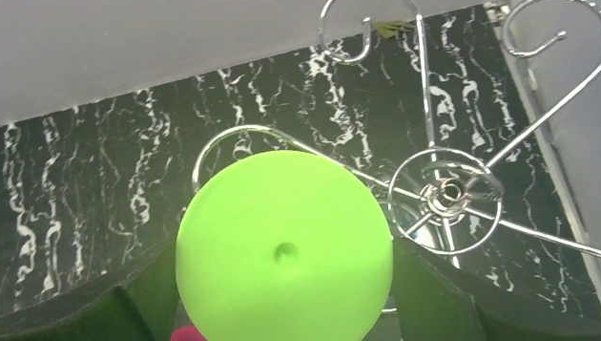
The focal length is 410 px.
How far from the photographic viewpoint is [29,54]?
0.51 meters

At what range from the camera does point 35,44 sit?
494mm

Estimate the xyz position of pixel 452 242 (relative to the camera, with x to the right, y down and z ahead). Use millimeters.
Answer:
(188, 89, 512)

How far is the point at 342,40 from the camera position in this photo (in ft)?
2.00

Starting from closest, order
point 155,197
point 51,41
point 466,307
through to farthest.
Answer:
point 466,307 → point 51,41 → point 155,197

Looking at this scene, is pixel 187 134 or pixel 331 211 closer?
pixel 331 211

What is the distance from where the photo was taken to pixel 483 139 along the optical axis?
54.8cm

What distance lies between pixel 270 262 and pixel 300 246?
0.01 metres

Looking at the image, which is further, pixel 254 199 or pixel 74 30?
pixel 74 30

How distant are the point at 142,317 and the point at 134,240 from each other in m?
0.49

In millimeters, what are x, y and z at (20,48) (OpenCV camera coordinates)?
(-337, -147, 495)

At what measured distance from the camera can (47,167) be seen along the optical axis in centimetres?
59.5

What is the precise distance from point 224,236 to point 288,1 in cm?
44.9

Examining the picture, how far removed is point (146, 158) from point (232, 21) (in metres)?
0.22

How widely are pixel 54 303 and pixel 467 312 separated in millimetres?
87

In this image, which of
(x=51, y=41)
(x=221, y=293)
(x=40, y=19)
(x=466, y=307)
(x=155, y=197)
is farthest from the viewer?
(x=155, y=197)

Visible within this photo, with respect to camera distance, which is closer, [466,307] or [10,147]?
[466,307]

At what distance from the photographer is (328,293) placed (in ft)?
0.46

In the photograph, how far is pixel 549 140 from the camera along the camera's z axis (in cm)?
58.1

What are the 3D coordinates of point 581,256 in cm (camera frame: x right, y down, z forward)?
(33.9, 10.4, 49.5)

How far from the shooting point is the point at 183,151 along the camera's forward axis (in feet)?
1.91

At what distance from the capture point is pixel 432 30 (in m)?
0.60

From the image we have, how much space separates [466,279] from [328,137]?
1.556ft
